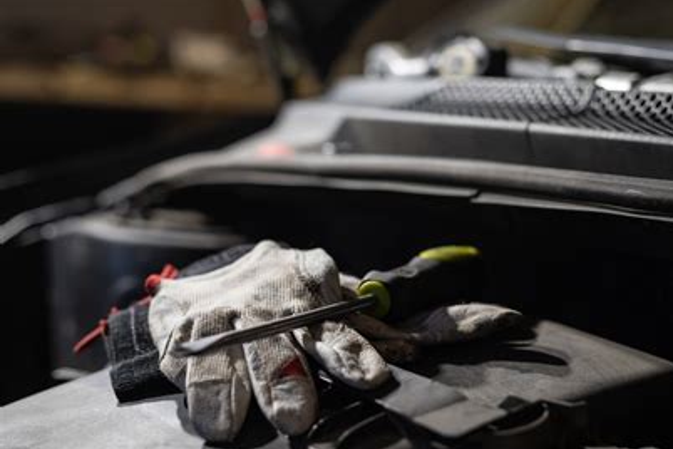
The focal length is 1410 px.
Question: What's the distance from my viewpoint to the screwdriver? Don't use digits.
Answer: Ninety-two centimetres

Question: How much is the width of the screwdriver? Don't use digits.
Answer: Three centimetres

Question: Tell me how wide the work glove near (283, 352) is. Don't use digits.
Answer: Twelve centimetres

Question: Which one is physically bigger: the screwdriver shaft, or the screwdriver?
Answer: The screwdriver

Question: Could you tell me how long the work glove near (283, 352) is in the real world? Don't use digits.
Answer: Twenty-three centimetres

